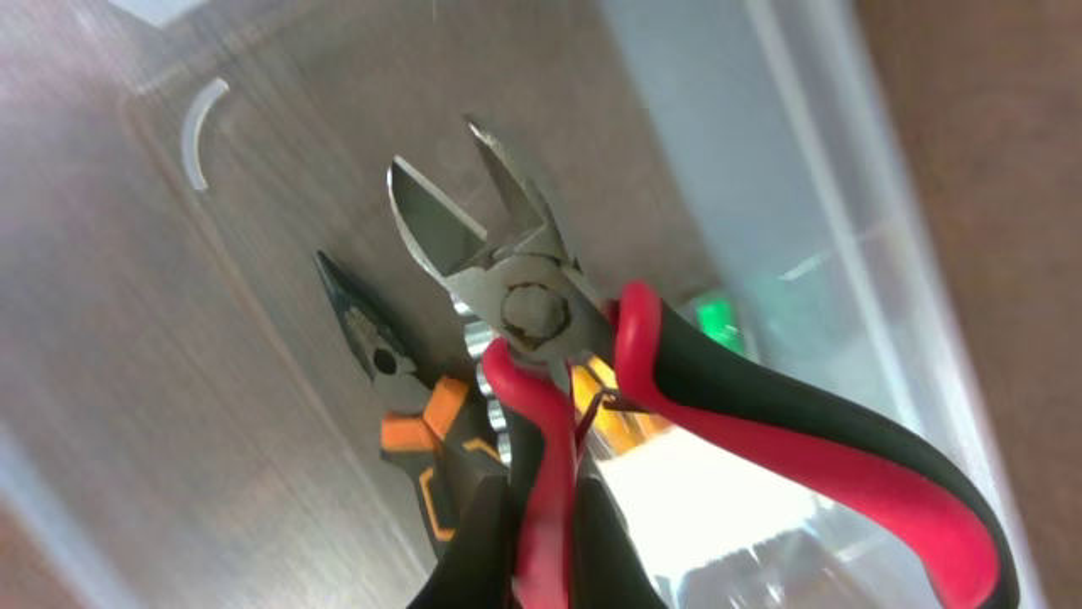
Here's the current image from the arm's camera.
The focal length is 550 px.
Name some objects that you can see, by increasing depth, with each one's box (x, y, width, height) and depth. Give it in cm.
orange and black pliers: [316, 252, 191, 305], 19.8 cm
green plastic object: [695, 298, 51, 57], 20.2 cm
clear plastic bin: [3, 0, 1038, 609], 20.3 cm

